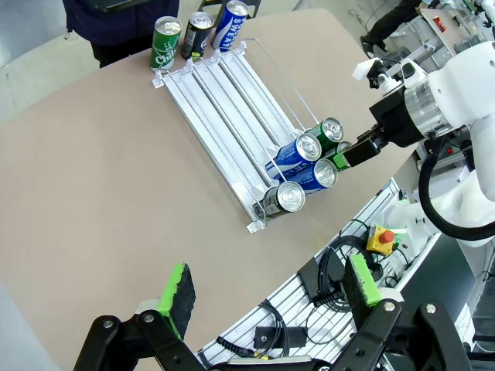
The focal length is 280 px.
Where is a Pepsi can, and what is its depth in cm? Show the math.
Location: (295, 156)
Opposite edges: (285, 145), (300, 168)
Size in pixels = √((300 − 285)² + (168 − 145)²) = 27 px
Actual size ≈ 5.0 cm
Distance = focal length × actual size ÷ size in pixels = 280 × 5.0 ÷ 27 = 51.9 cm
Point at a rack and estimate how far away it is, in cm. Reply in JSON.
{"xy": [240, 123], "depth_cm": 59.5}
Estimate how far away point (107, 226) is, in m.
0.46
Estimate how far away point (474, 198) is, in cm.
56.7
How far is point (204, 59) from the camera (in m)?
0.60
